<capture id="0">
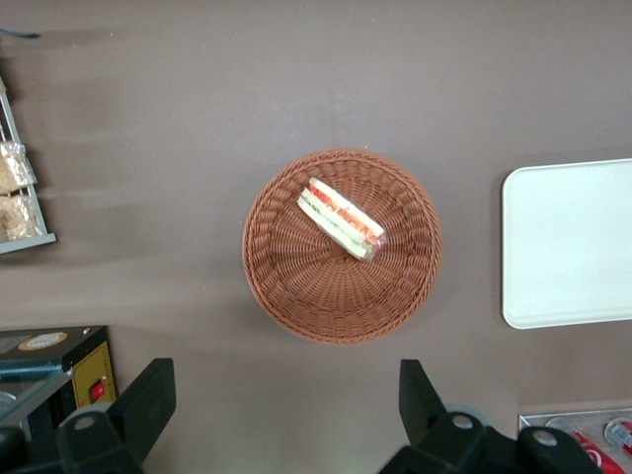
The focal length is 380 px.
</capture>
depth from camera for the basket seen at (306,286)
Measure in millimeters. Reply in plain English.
From the lens, the basket seen at (306,286) is about 612 millimeters away.
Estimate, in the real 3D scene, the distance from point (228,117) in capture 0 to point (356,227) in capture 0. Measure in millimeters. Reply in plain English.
The vector from point (228,117) in capture 0 to point (356,227) in capture 0 has a length of 266 millimeters.
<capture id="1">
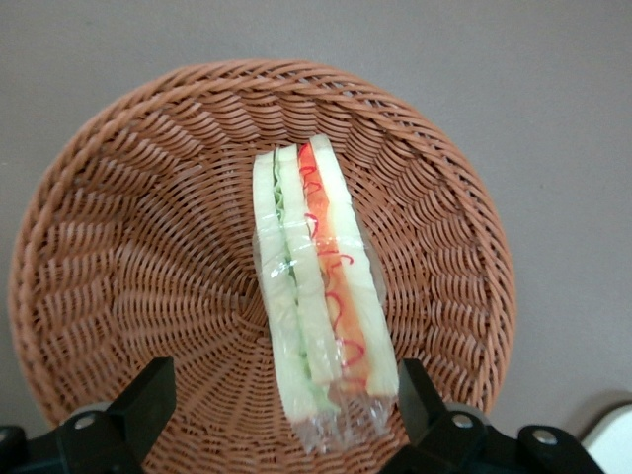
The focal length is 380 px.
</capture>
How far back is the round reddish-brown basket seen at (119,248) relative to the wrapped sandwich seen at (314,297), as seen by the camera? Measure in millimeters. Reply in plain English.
The camera's distance to the round reddish-brown basket seen at (119,248) is greater than its distance to the wrapped sandwich seen at (314,297) by 93 millimeters.
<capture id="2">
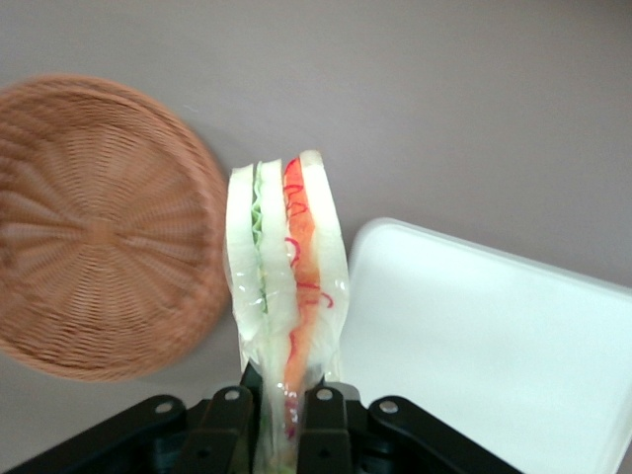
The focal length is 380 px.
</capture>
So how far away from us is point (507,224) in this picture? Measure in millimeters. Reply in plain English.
From where the picture was taken, point (507,224) is about 419 millimeters away.
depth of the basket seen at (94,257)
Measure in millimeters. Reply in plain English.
Measured from the camera, the basket seen at (94,257) is 404 millimeters away.
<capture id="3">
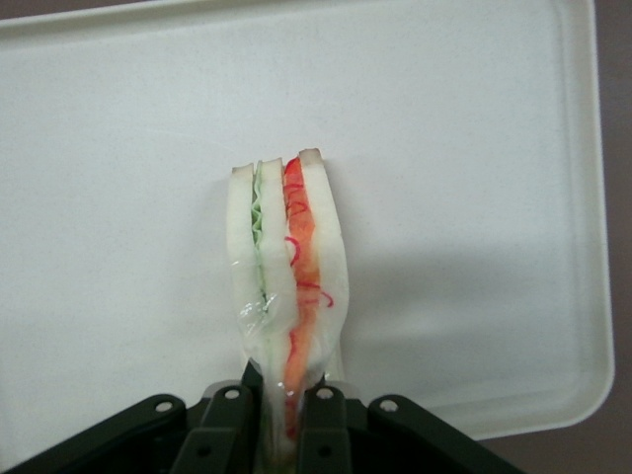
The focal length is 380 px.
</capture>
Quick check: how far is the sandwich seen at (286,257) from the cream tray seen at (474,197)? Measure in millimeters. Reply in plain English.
The distance of the sandwich seen at (286,257) from the cream tray seen at (474,197) is about 133 millimeters.
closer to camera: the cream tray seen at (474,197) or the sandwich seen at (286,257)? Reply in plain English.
Between the cream tray seen at (474,197) and the sandwich seen at (286,257), the one that comes first in depth is the sandwich.
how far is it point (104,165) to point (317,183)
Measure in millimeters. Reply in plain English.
Taking depth into account, point (104,165) and point (317,183) are 129 millimeters apart.
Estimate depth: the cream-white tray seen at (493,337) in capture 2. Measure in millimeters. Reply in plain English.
The estimated depth of the cream-white tray seen at (493,337) in capture 2 from the camera is 436 millimeters.
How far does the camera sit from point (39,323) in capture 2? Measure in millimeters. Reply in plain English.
The camera sees point (39,323) in capture 2 at a depth of 401 millimeters.
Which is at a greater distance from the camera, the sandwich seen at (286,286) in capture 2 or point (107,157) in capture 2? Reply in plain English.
Between the sandwich seen at (286,286) in capture 2 and point (107,157) in capture 2, the one lying at greater depth is point (107,157) in capture 2.
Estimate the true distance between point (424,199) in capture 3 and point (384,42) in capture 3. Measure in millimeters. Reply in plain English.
Straight-line distance, point (424,199) in capture 3 to point (384,42) in capture 3: 90 millimeters.
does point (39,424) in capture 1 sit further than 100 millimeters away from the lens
Yep
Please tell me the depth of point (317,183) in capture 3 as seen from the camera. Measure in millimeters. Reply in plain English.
The range from the camera to point (317,183) in capture 3 is 165 millimeters.
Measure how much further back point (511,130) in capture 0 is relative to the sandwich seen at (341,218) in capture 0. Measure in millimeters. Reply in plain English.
Measured from the camera, point (511,130) in capture 0 sits behind the sandwich seen at (341,218) in capture 0 by 77 millimeters.
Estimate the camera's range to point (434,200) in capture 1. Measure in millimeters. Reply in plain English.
The range from the camera to point (434,200) in capture 1 is 227 millimeters.
